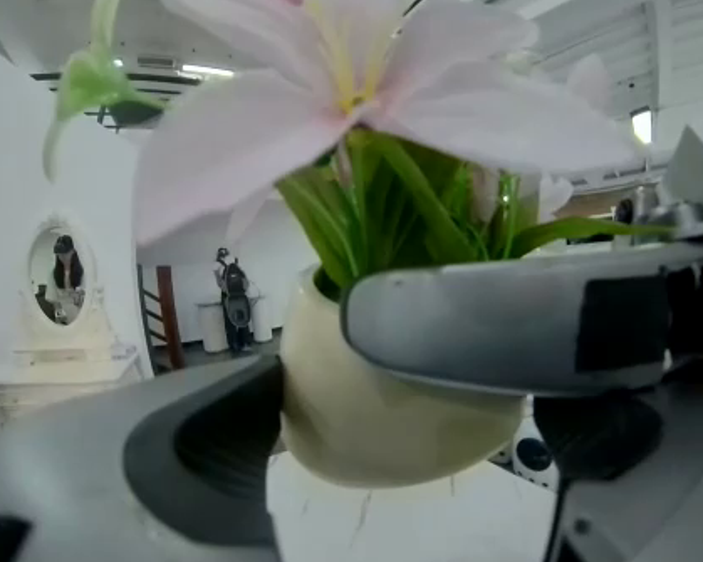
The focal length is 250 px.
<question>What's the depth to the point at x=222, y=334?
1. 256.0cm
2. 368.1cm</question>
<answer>2.</answer>
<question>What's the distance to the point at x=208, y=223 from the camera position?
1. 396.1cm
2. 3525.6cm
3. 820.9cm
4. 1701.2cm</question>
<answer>1.</answer>
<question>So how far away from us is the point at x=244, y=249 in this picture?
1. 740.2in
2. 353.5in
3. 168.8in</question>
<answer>3.</answer>
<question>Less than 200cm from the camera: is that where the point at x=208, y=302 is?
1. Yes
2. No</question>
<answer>2.</answer>
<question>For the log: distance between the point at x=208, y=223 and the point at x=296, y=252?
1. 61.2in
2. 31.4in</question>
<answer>1.</answer>
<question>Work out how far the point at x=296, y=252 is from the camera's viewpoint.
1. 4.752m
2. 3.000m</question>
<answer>1.</answer>
